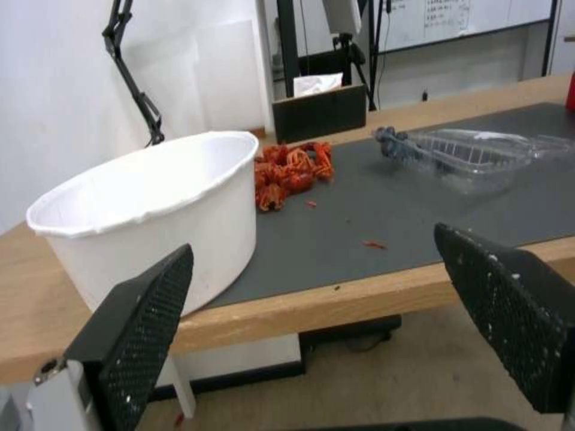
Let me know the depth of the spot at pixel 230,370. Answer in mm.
1179 mm
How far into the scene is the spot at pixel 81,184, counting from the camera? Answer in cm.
33.2 cm
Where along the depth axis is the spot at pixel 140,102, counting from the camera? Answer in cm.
70.7 cm
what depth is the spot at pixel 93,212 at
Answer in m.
0.338 m
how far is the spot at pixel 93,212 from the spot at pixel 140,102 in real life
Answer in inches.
17.4 in
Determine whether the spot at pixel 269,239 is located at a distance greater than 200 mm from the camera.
yes
